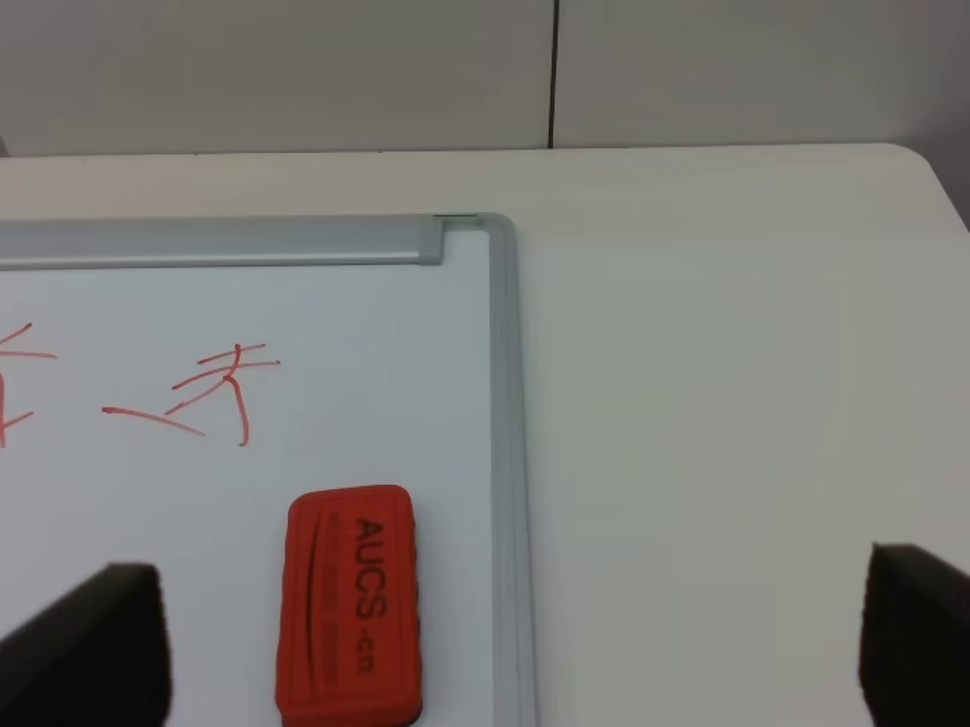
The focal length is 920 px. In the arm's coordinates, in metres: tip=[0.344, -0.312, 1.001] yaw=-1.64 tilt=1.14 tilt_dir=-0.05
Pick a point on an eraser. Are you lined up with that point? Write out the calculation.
Eraser: at (347, 597)
Where the gripper would land, going straight down: below the picture
Gap right in the picture ≈ -0.060 m
Gap up in the picture ≈ 0.129 m
Picture right, in the arm's axes = (cos(yaw), sin(yaw)) = (cos(-1.64), sin(-1.64)) = (-0.069, -0.998)
Picture up, in the arm's axes = (-sin(yaw), cos(yaw)) = (0.998, -0.069)
Move = gap right · picture right + gap up · picture up = -0.060 · (-0.069, -0.998) + 0.129 · (0.998, -0.069) = (0.133, 0.051) m
Target = tip + move = (0.344, -0.312) + (0.133, 0.051) = (0.477, -0.261) m
Distance to move = √(0.133² + 0.051²) = 0.142 m
Lined up (within 0.02 m)? 0.142 ≥ 0.02, so no
